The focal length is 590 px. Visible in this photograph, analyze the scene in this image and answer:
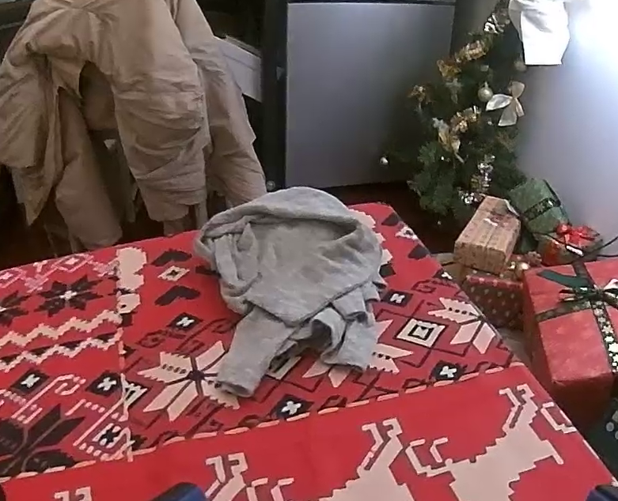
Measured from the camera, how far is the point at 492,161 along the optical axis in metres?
1.554

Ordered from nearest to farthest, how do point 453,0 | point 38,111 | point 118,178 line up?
point 38,111 < point 118,178 < point 453,0

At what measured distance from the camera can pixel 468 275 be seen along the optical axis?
4.077 ft

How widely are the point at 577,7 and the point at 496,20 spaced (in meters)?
0.231

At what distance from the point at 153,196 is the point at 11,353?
2.625 feet

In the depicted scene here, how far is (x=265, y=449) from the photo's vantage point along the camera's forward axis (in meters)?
0.389

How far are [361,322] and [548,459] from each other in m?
0.194

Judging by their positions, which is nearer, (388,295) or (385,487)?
(385,487)

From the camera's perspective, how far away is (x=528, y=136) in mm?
1463

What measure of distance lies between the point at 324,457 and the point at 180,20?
37.76 inches

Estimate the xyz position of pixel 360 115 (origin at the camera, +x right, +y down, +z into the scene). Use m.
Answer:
(0.147, -0.413, 1.751)

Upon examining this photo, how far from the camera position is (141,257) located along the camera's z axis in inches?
24.32

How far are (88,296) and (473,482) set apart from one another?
0.406 metres

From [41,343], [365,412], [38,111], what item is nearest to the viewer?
[365,412]

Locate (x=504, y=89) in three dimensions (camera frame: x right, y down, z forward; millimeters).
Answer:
(496, -438, 1446)

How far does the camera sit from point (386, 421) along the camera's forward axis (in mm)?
406

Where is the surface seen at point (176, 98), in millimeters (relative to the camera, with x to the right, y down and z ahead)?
(-254, -292, 1071)

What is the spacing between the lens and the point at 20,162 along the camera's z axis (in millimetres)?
1161

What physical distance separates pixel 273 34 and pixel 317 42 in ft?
0.419

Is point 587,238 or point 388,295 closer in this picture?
point 388,295

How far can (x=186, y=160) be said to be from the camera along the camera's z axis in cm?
119.4

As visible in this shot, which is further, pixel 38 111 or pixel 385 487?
pixel 38 111

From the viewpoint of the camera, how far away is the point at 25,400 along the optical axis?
0.435 meters
